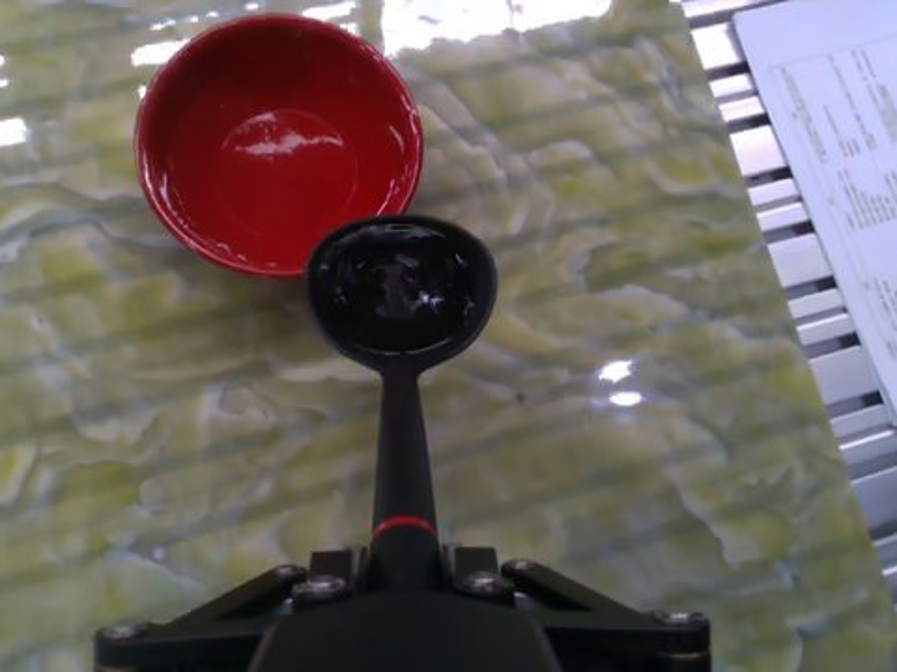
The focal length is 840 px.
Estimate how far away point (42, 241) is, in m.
0.51
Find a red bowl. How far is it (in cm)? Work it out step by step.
Pixel: (279, 133)
Edges: (157, 215), (392, 65)
Apparent size = sqrt((392 - 157)^2 + (215 - 65)^2) = 279 px
Actual size: about 16.2 cm
Distance from the camera = focal length * actual size / apparent size = 840 * 16.2 / 279 = 48.8 cm
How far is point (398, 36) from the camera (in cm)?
56.2
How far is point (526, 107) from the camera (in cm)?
56.1
